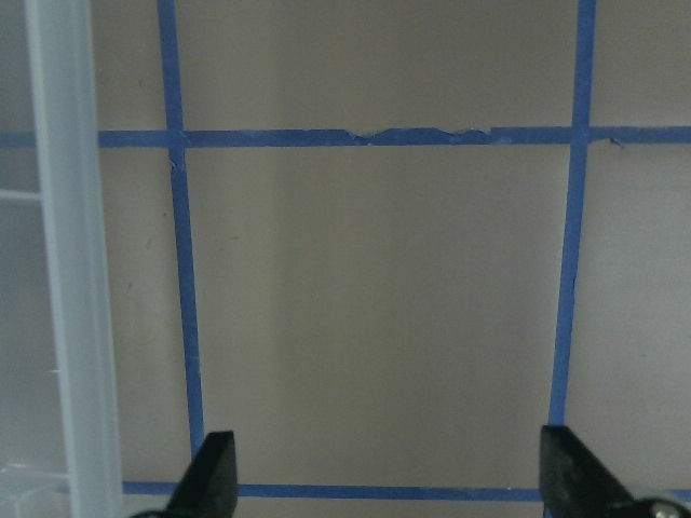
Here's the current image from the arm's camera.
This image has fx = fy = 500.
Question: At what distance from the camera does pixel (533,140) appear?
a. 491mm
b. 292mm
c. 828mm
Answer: b

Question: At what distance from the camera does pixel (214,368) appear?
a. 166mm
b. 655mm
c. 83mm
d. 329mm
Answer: d

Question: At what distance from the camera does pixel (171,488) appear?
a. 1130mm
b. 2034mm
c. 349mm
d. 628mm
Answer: c

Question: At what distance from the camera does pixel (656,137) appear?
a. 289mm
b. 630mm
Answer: a

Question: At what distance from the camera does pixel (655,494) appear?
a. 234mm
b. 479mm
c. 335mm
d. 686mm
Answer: c

